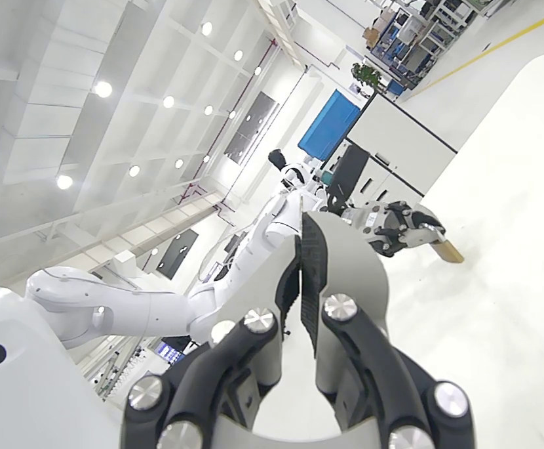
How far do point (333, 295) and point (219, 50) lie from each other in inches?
233.59

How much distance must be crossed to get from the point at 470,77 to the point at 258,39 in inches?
154.03

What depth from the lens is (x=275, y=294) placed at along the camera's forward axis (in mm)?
101

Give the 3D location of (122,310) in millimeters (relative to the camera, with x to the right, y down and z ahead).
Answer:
(-259, 150, 558)

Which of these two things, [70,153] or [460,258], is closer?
[460,258]

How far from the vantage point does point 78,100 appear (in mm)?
3424

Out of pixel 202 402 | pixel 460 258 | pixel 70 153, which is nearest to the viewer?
pixel 202 402

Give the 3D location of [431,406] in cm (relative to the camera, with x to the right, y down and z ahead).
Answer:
(3.5, 3.9, 6.5)

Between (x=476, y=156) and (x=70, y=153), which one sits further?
(x=70, y=153)

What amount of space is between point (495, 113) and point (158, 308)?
72.8cm

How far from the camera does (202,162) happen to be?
6228mm

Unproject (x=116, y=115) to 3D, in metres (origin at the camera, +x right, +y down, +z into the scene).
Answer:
(-1.946, -1.395, 4.100)

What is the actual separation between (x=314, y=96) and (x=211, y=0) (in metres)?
2.394

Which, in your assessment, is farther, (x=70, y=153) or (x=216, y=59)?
(x=216, y=59)

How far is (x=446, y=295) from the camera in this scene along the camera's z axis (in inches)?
15.59

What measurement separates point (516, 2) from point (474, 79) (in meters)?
1.276

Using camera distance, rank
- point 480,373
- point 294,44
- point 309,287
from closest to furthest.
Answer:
point 309,287, point 480,373, point 294,44

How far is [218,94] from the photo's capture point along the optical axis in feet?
19.075

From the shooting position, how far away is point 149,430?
64 mm

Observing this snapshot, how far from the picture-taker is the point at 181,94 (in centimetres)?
506.2

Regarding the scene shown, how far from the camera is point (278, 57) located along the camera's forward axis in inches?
236.80

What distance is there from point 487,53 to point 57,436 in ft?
14.773

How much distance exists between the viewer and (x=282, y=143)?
599.2cm
